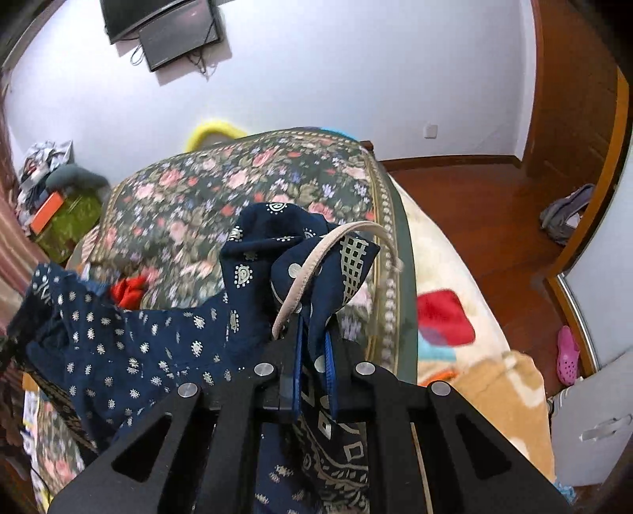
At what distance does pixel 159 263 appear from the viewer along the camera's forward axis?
0.46 meters

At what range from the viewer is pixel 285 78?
94.6cm

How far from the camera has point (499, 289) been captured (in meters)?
0.77

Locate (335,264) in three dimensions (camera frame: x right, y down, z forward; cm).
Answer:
(1.3, 0.2, 11.8)

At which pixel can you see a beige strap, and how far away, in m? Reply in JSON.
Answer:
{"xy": [316, 257], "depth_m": 0.113}

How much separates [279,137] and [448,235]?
2.843ft

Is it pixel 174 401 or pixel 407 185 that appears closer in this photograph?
pixel 174 401

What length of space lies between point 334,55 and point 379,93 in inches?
12.73

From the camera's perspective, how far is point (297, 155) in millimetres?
468

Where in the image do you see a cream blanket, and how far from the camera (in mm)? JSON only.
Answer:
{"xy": [471, 314], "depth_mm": 295}

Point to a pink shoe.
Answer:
(568,356)

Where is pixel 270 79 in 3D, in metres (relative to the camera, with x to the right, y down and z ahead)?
(-0.187, -0.889, 0.944)

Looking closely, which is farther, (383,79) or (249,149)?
(383,79)

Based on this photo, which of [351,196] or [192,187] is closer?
[351,196]

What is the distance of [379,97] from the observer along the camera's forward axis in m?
1.05

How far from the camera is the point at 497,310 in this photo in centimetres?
72.6

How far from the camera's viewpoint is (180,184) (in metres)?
0.52

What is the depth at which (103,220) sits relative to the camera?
46.4 centimetres

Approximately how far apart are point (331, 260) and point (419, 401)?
0.249 ft

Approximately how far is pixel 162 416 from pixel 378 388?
69mm
